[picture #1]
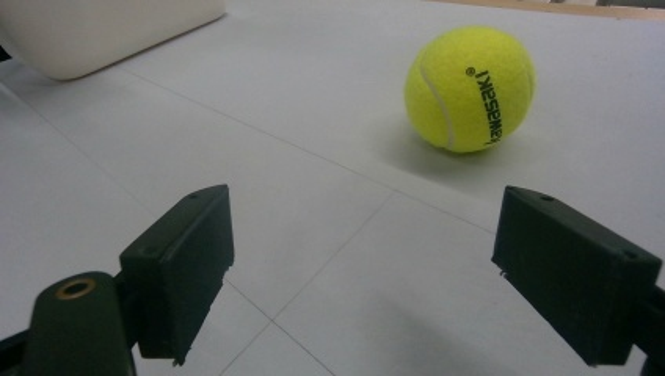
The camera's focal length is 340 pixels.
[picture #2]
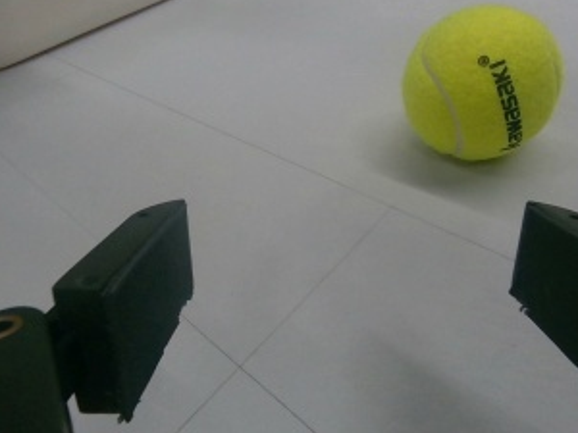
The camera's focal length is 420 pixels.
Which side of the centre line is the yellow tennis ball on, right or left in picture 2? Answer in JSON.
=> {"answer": "right"}
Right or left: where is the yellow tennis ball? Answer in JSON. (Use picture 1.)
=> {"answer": "right"}
